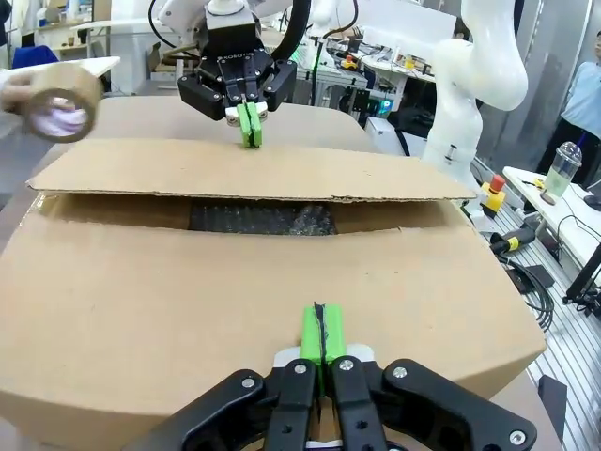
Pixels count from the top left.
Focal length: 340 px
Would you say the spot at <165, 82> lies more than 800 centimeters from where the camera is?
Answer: No
